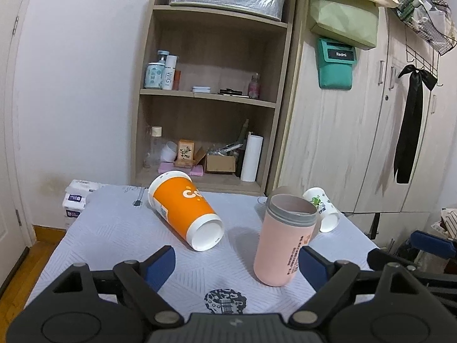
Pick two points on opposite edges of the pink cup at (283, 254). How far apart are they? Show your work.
Real span ≈ 12.1 cm
Opposite edges: (276, 287), (297, 196)
Apparent span = √((297 − 276)² + (287 − 196)²) = 93 px
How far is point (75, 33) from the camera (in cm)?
76.0
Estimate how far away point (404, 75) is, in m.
0.702
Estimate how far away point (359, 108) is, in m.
0.740
